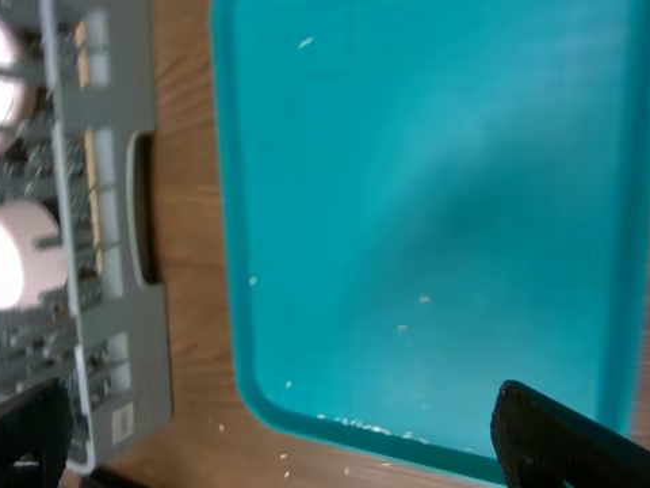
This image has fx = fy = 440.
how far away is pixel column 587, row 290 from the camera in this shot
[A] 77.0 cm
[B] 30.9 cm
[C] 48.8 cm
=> [B]
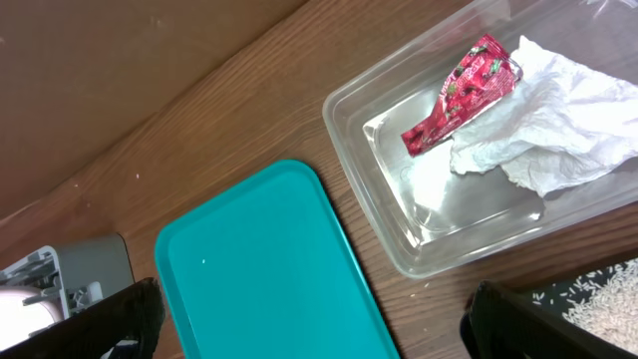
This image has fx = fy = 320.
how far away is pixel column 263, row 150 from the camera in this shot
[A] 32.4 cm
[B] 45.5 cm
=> [B]
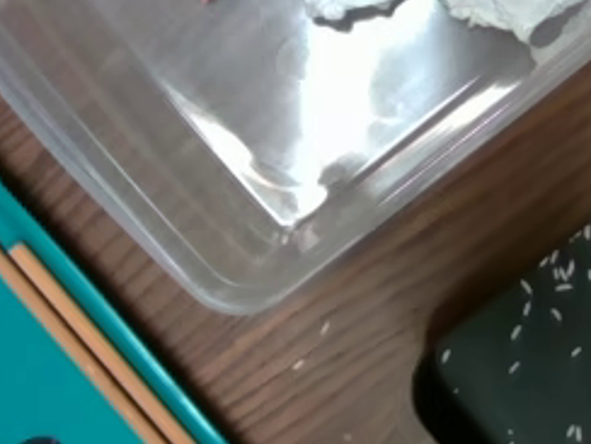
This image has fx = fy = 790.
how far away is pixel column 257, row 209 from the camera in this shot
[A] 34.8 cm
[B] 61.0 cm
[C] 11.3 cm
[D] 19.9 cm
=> [A]
